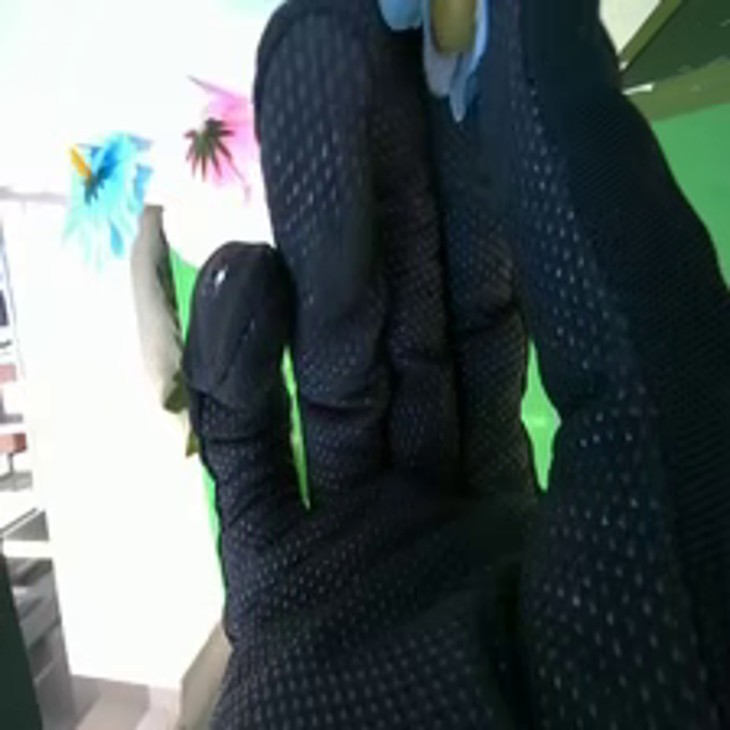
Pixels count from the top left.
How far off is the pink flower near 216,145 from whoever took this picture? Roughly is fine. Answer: 153 millimeters
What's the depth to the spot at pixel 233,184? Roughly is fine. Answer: 155 millimeters
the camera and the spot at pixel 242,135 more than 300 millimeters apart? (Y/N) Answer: N
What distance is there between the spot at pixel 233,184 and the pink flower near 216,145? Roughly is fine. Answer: 11 millimeters
